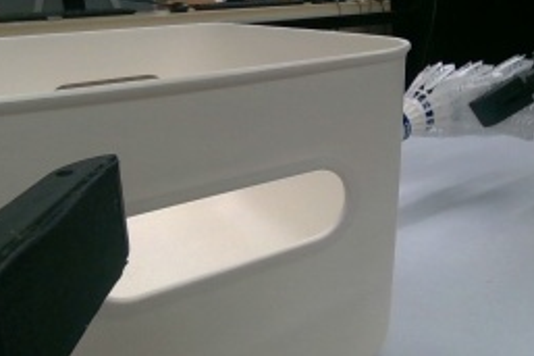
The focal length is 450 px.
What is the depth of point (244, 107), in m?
0.133
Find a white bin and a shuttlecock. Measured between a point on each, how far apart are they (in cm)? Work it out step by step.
White bin: pixel (254, 140), depth ≈ 13.7 cm
Shuttlecock: pixel (445, 86), depth ≈ 34.0 cm
Difference in the image plane ≈ 13.2 cm
Depth difference = 34.0 - 13.7 = 20.3 cm
Total distance = √(difference in the image plane² + depth difference²) = √(13.2² + 20.3²) = 24.2 cm
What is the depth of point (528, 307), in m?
0.245
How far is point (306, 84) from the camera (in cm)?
14.2
